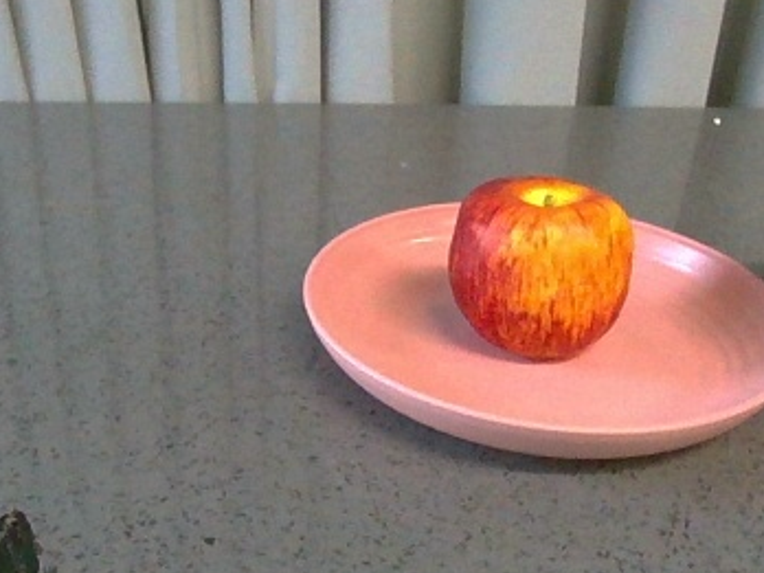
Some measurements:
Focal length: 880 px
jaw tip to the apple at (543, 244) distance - 23.6 centimetres
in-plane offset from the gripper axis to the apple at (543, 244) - right by 7.6 centimetres / down by 6.0 centimetres
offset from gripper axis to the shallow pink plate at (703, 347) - right by 15.1 centimetres / down by 11.1 centimetres
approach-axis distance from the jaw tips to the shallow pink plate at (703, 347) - 22.9 centimetres
